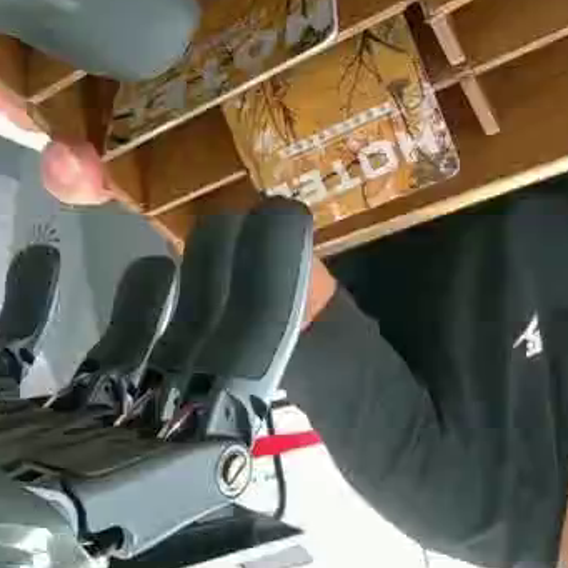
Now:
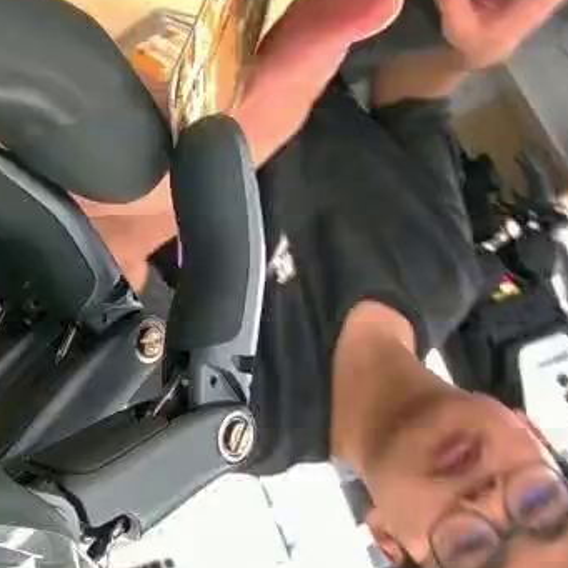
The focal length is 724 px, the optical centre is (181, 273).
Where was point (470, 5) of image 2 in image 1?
out of view
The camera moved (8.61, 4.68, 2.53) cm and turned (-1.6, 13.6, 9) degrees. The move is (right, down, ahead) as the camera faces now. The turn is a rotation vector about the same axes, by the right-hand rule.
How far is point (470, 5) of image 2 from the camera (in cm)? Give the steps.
Same point in image 1: out of view, so can't triangulate
Estimated depth ≈ 60.1 cm
